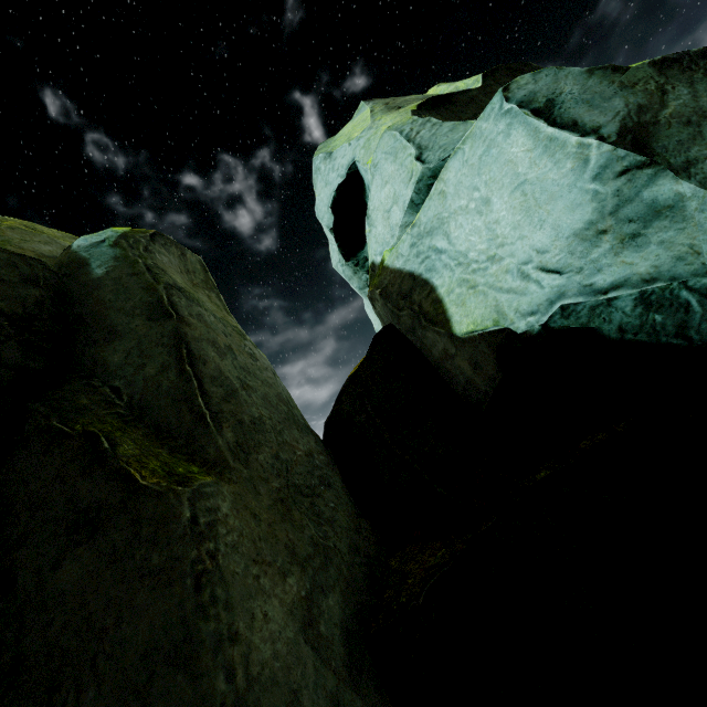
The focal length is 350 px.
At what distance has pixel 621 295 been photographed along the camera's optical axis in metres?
1.73

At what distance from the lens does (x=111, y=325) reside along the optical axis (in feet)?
7.59

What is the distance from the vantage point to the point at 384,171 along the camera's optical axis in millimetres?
3100

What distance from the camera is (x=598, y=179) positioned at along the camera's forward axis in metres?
1.70

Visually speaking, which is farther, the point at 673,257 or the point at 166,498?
the point at 673,257

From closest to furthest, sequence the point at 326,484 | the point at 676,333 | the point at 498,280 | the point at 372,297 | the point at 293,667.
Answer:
1. the point at 293,667
2. the point at 676,333
3. the point at 498,280
4. the point at 326,484
5. the point at 372,297

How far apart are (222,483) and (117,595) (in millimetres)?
580

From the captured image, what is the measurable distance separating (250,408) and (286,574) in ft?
3.65

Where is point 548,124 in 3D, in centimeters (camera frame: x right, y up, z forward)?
(100, 118, 181)

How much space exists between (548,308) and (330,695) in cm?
199

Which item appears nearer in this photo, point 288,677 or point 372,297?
point 288,677

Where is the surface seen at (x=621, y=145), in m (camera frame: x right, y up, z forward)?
(1.25, 0.97, 1.65)

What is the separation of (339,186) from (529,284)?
311 cm

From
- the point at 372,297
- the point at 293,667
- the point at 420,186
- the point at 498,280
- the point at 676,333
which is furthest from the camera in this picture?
the point at 372,297

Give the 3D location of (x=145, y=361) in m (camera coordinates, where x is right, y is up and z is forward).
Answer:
(-1.28, -0.05, 2.18)

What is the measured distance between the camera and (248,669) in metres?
1.18

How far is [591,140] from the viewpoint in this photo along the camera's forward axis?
1684mm

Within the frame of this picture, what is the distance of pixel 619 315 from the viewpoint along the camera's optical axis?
178 cm

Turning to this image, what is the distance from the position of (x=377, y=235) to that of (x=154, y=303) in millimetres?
1929

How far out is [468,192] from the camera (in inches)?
89.7

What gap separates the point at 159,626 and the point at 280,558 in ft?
1.86

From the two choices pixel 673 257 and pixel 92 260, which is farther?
pixel 92 260

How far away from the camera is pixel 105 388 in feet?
6.77
